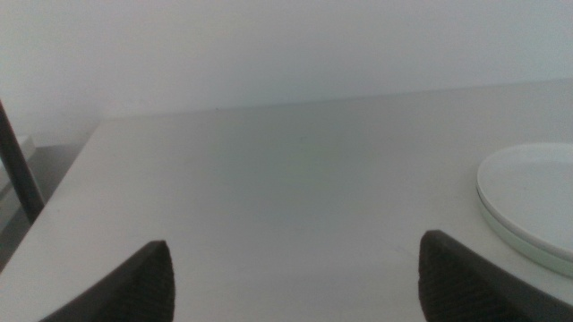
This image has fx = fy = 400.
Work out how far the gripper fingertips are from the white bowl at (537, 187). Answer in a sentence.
Distance from the claw tips to the white bowl at (537, 187) is estimated at 39.6 centimeters.
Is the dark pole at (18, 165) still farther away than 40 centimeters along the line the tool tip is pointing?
No.
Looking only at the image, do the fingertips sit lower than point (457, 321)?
No.
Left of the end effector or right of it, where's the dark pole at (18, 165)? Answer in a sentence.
The lateral correction needed for the dark pole at (18, 165) is to the left.
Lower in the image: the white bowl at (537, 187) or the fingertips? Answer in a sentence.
The fingertips are lower in the image.
